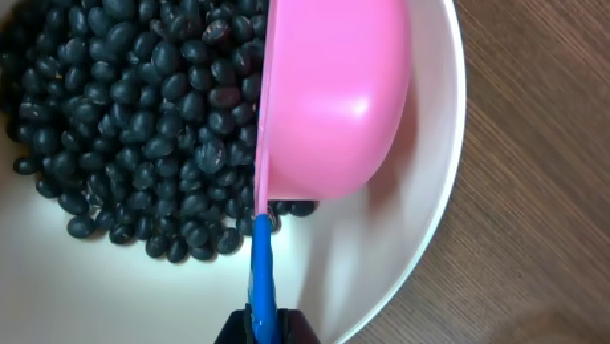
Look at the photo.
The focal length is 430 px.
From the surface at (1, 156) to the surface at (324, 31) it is 0.127 meters.
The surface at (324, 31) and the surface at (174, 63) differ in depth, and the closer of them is the surface at (324, 31).
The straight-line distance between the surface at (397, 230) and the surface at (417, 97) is 0.042 meters.
